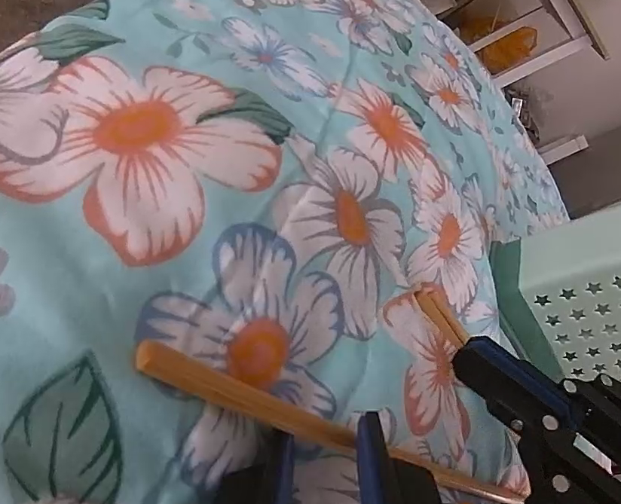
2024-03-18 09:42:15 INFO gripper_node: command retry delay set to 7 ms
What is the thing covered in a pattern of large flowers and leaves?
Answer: A floral cloth
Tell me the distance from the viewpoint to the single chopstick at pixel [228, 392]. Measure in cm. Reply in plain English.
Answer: Approximately 9.1 cm.
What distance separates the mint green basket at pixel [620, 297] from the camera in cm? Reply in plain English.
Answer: Roughly 20.8 cm from the viewpoint.
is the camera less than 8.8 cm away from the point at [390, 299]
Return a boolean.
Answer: False
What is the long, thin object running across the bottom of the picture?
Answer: A wooden chopstick
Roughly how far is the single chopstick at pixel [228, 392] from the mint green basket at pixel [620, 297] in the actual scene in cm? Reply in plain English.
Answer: About 21.8 cm apart.
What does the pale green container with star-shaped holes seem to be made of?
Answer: Plastic
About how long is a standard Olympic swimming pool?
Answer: 50 metres
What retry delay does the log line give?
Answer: 7 ms
